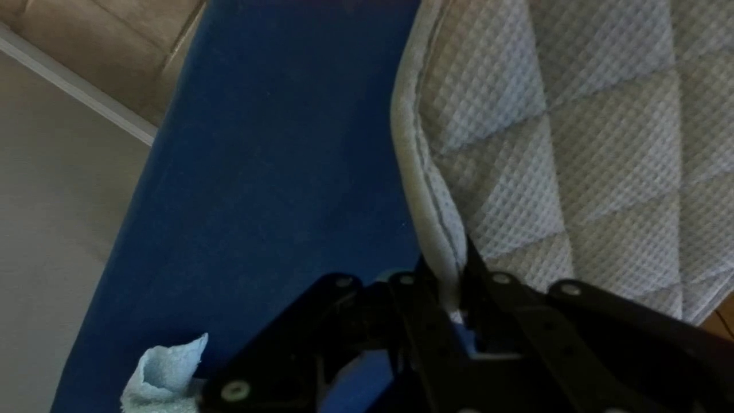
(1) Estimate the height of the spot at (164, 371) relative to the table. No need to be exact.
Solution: Its height is 2 cm.
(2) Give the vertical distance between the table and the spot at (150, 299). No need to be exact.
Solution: Its height is 0 cm.
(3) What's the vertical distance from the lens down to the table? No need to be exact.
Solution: The camera is at 28 cm.
